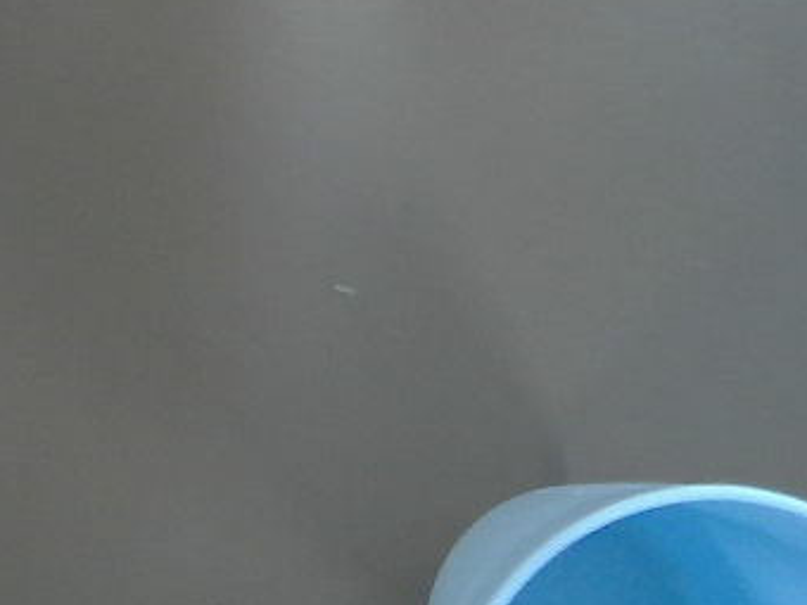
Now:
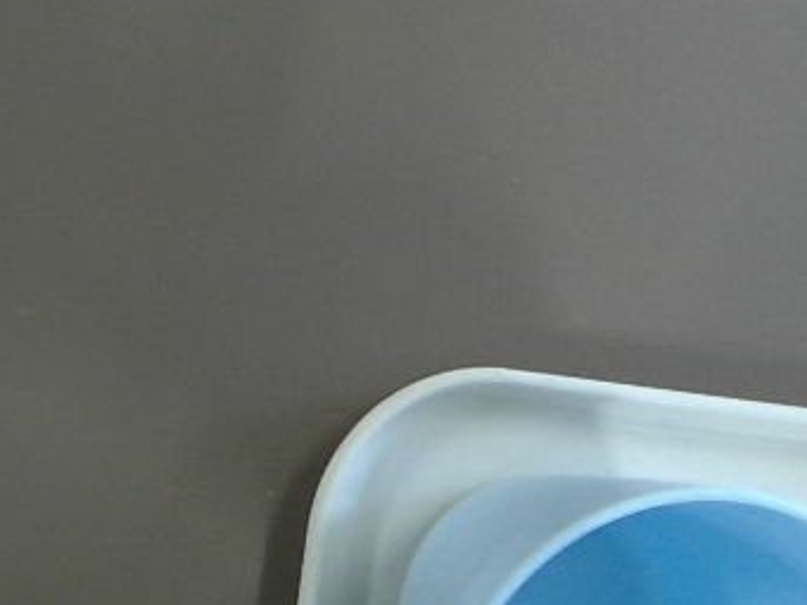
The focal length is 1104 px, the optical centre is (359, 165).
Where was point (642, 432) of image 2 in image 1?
out of view
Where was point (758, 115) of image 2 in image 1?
out of view
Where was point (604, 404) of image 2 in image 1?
out of view
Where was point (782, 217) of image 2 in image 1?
out of view
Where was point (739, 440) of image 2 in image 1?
out of view
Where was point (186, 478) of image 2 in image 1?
out of view
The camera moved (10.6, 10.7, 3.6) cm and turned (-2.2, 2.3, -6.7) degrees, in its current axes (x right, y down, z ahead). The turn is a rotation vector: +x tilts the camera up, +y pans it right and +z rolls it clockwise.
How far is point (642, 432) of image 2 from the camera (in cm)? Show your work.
Match in image 1: out of view, so can't triangulate
Estimated depth ≈ 23.3 cm
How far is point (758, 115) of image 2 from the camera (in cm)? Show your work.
Match in image 1: out of view, so can't triangulate
Estimated depth ≈ 24.3 cm
